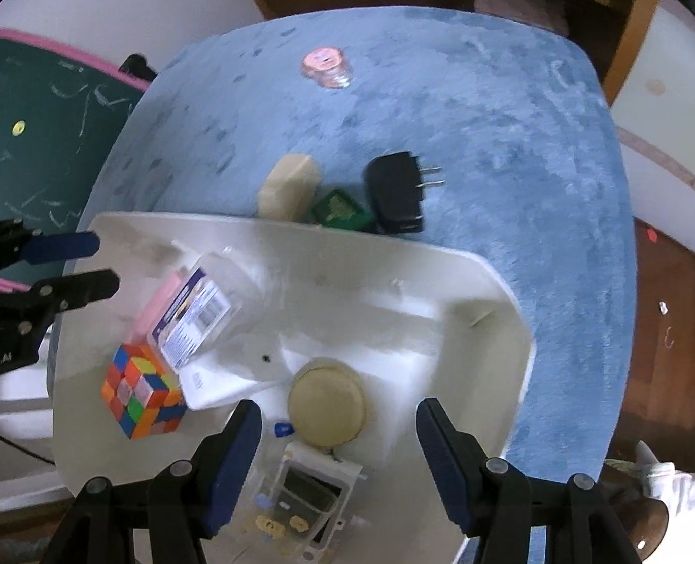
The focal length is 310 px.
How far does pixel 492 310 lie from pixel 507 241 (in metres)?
0.073

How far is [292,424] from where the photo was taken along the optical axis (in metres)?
0.183

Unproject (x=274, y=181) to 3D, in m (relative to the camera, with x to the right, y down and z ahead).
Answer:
(-0.049, -0.070, 0.204)

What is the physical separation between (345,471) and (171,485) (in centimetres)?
12.8

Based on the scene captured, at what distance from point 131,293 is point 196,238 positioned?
0.116 meters

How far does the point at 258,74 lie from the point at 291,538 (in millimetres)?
440

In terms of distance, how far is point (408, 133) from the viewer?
0.236m

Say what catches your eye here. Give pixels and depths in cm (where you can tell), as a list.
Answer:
- clear pack [308, 503]
- disc [328, 405]: 18.0 cm

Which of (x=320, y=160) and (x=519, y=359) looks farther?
(x=320, y=160)

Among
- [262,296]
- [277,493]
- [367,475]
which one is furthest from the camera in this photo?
[262,296]

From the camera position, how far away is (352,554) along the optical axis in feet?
0.531

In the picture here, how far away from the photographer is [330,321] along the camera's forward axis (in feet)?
0.686

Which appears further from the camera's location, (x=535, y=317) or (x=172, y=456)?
(x=172, y=456)

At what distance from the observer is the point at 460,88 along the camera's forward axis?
238 mm

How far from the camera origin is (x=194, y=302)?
0.202m

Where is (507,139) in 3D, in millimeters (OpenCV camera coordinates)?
(130, -121, 215)

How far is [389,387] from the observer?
189 mm

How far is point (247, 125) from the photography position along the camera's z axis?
28.3 cm
